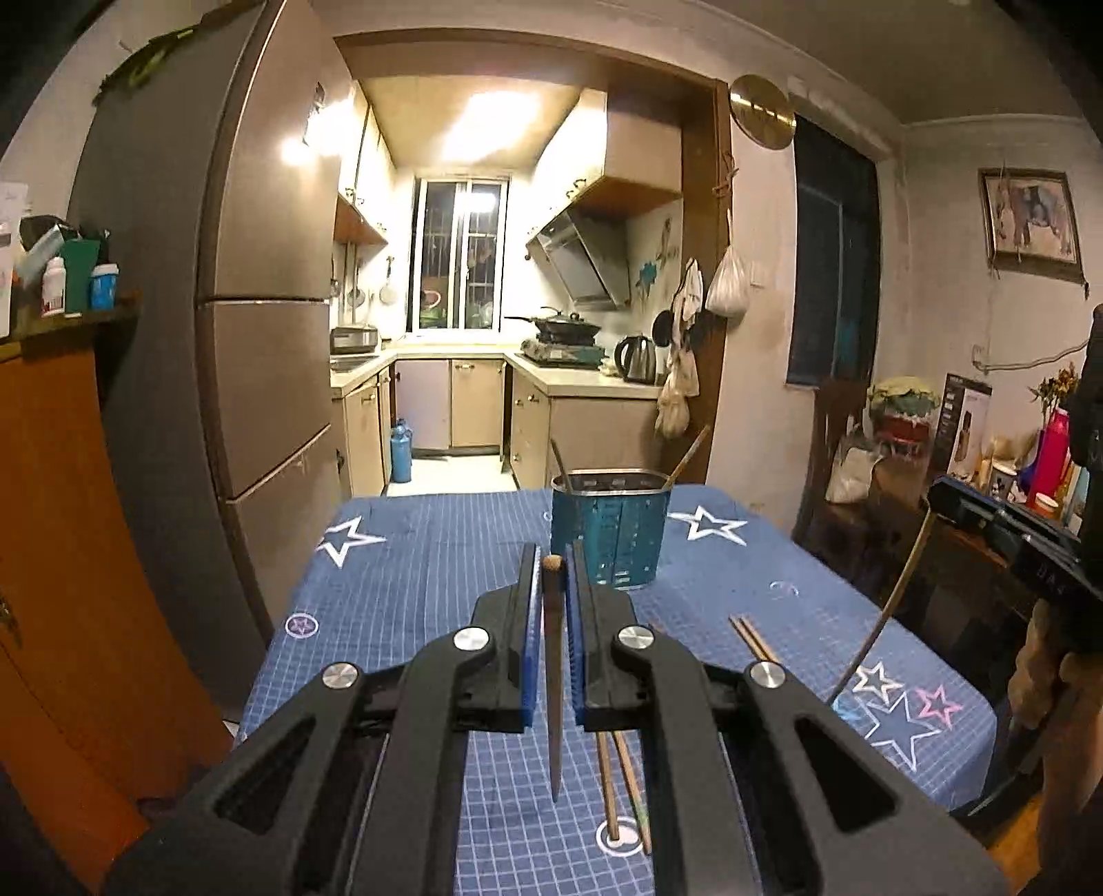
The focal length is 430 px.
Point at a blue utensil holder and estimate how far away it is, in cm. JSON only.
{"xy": [611, 526], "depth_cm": 49.9}
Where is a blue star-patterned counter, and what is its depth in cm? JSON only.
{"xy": [414, 593], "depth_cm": 49.5}
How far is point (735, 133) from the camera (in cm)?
117.5
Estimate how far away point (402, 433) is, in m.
2.661
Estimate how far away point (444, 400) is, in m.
2.969
